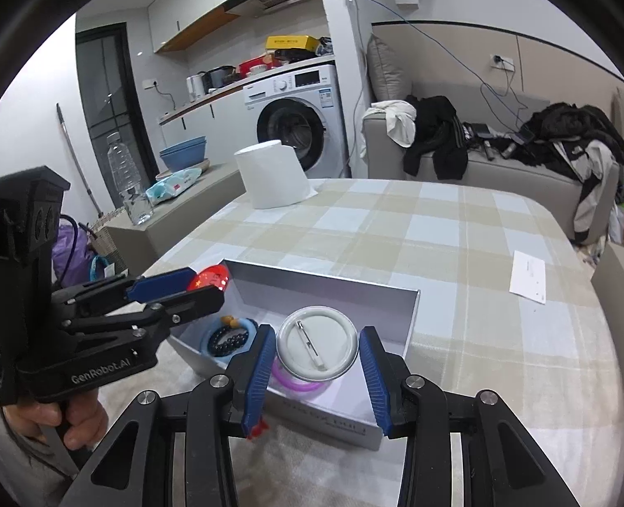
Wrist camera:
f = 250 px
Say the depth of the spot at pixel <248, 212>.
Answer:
49.4 cm
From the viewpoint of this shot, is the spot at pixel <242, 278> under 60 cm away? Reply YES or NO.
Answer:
YES
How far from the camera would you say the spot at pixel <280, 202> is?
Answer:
47.9 cm
